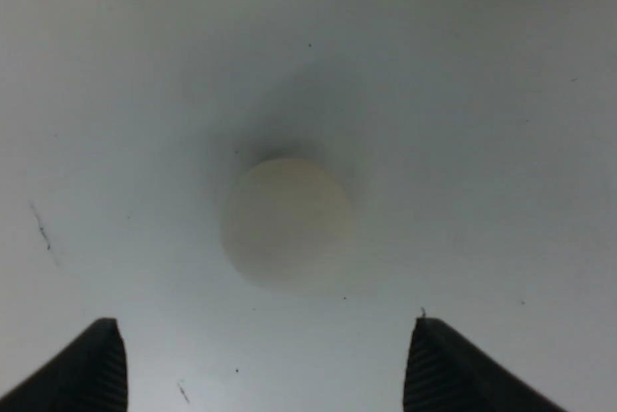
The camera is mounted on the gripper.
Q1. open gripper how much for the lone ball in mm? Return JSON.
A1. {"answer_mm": 49}

